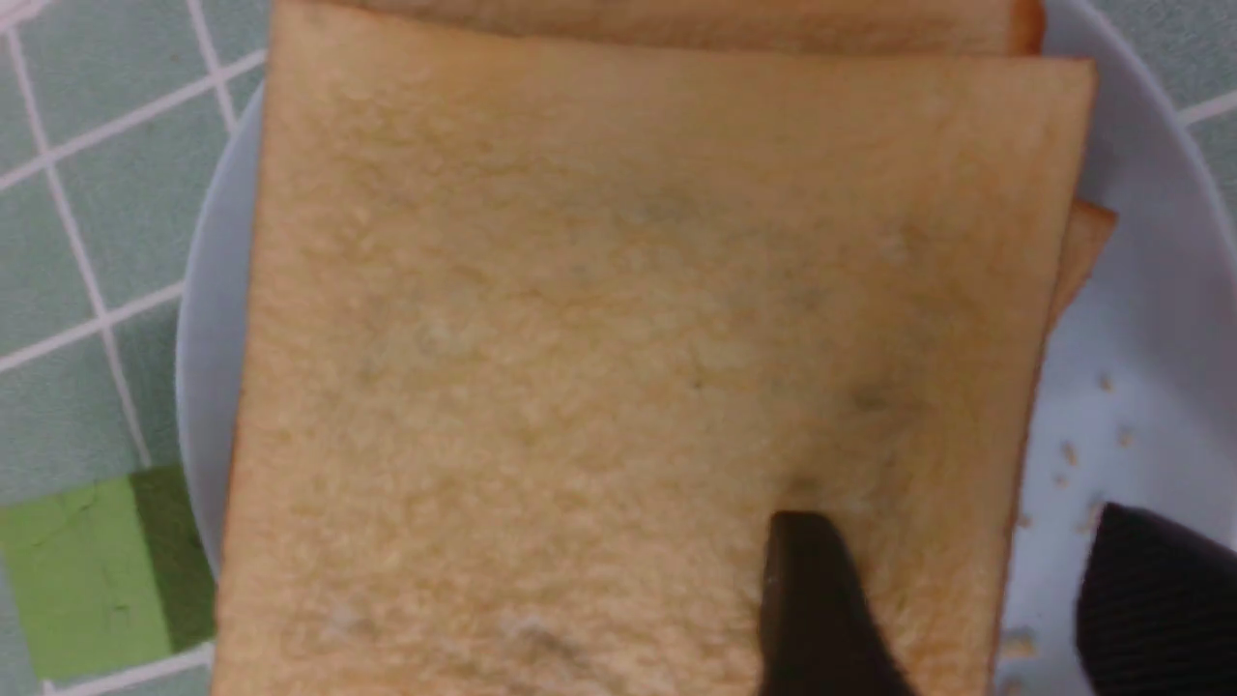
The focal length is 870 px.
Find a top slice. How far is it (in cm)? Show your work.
Location: (628, 339)
Edges: (246, 348), (1043, 348)
Span in the image = 1043 - 246 = 797 px
Real span: about 10.2 cm
Depth = focal length * real span / span in the image = 870 * 10.2 / 797 = 11.1 cm
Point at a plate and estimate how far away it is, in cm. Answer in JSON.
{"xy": [1140, 319], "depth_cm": 13.9}
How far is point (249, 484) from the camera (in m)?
0.12
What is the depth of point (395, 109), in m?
0.11
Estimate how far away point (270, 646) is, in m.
0.12
